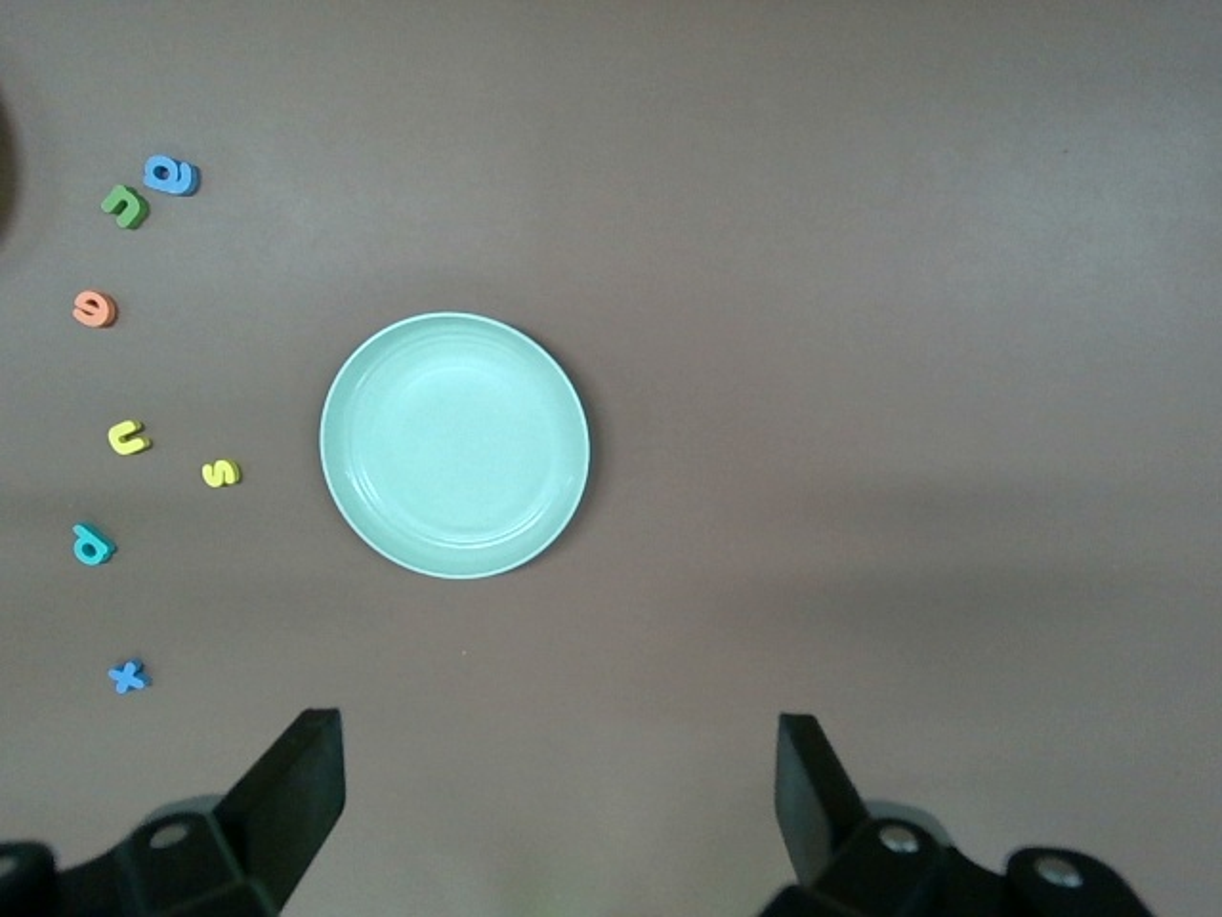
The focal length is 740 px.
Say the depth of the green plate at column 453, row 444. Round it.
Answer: Estimated at 56 centimeters.
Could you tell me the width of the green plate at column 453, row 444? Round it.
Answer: Best guess: 20 centimeters.
